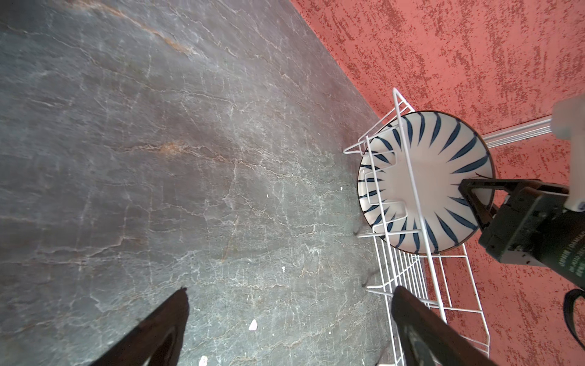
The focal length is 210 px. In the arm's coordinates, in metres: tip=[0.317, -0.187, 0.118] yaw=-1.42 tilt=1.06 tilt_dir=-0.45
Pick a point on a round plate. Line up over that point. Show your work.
Round plate: pixel (443, 177)
Going straight down, the gripper lands at: (192, 283)
Offset right in the picture ≈ 0.267 m
Offset up in the picture ≈ 0.116 m
Picture right, in the arm's axes = (cos(yaw), sin(yaw)) = (cos(-1.42), sin(-1.42)) = (0.150, -0.989)
Picture up, in the arm's axes = (-sin(yaw), cos(yaw)) = (0.989, 0.150)
Move = offset right × picture right + offset up × picture up = 0.267 × (0.150, -0.989) + 0.116 × (0.989, 0.150) = (0.155, -0.247) m
New position = tip + move = (0.317, -0.187) + (0.155, -0.247) = (0.472, -0.434) m
Distance to move = √(0.155² + (-0.247)²) = 0.292 m
Lined up before the move (within 0.02 m)? 0.292 ≥ 0.02, so no
